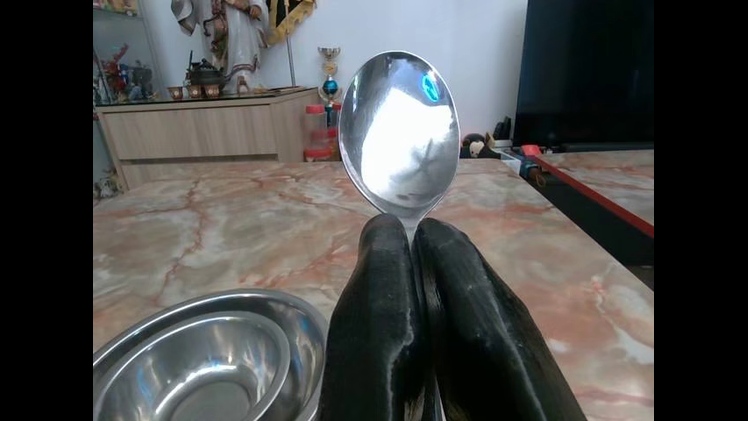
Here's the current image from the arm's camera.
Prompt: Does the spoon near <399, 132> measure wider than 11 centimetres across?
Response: No

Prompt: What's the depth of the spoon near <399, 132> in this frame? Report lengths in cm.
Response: Approximately 12.0 centimetres

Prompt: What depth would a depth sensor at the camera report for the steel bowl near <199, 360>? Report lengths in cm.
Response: Approximately 25.0 centimetres

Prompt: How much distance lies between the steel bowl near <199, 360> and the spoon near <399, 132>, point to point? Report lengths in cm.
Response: Approximately 22.9 centimetres

